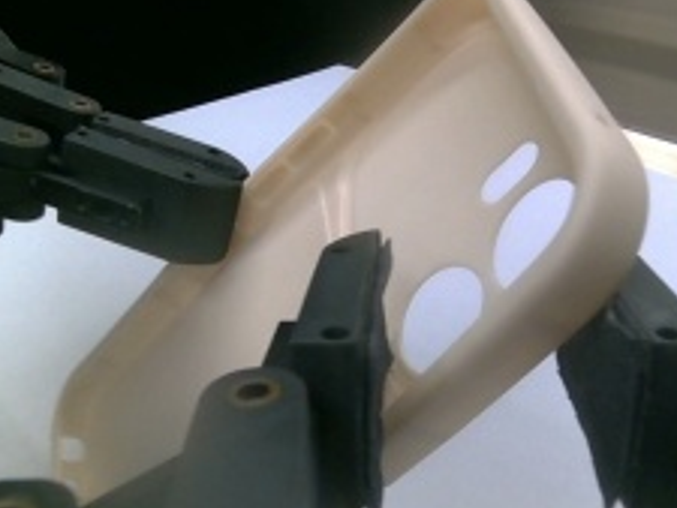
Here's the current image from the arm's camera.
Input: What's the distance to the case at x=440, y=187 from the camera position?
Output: 13.7cm.
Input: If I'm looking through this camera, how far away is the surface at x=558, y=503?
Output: 21.7cm.
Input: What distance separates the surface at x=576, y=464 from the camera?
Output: 22.9cm.
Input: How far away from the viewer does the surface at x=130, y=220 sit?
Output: 15.5cm.
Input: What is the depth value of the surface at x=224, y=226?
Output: 16.5cm.
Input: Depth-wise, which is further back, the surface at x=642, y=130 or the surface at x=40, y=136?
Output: The surface at x=642, y=130.
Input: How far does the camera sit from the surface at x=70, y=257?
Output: 38.9cm.
